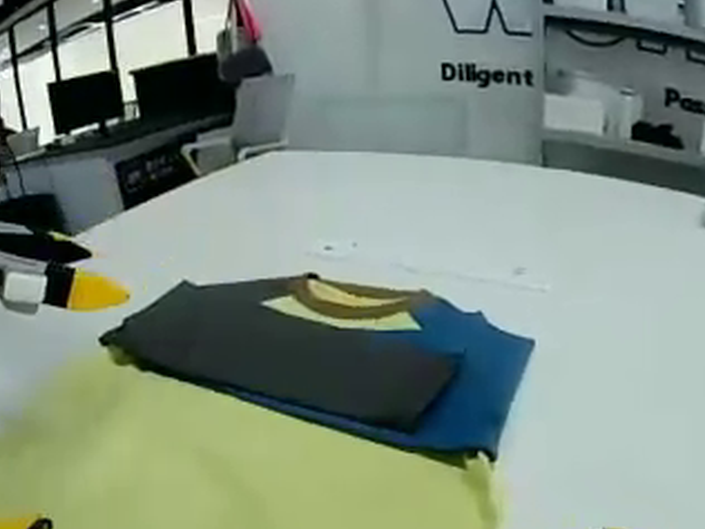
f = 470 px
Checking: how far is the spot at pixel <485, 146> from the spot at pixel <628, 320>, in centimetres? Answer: 234.9
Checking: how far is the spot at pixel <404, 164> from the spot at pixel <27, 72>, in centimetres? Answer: 534.7
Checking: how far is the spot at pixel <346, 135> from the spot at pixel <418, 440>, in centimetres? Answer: 108.2
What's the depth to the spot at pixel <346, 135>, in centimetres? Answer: 125.3
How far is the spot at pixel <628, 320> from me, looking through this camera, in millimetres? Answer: 403
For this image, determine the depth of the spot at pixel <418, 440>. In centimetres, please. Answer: 27.7
